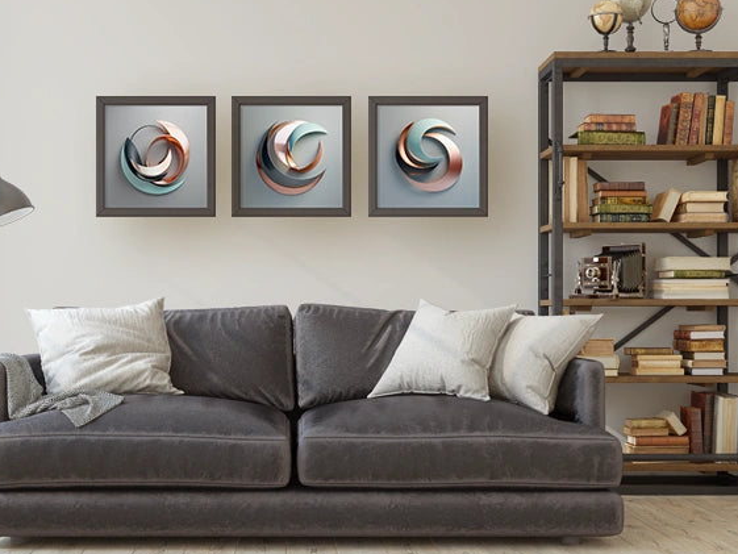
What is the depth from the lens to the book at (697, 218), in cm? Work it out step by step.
Edge pixels: (673, 218), (728, 217)
True size across the view ≈ 24.8 cm
Apparent size = √((728 - 673)² + (218 - 217)²) = 55 px
Focal length ≈ 1060 px
Depth = focal length × true size / apparent size = 1060 × 24.8 / 55 = 478.0 cm
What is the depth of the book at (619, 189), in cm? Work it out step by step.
Edge pixels: (593, 188), (645, 188)
True size across the view ≈ 23.9 cm
Apparent size = 645 - 593 = 52 px
Depth = focal length × true size / apparent size = 1060 × 23.9 / 52 = 487.2 cm
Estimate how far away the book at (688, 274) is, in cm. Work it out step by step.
Edge pixels: (657, 274), (727, 274)
True size across the view ≈ 32.0 cm
Apparent size = 727 - 657 = 70 px
Depth = focal length × true size / apparent size = 1060 × 32.0 / 70 = 484.6 cm
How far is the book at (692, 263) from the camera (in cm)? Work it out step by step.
Edge pixels: (654, 263), (730, 263)
True size across the view ≈ 34.9 cm
Apparent size = 730 - 654 = 76 px
Depth = focal length × true size / apparent size = 1060 × 34.9 / 76 = 486.8 cm
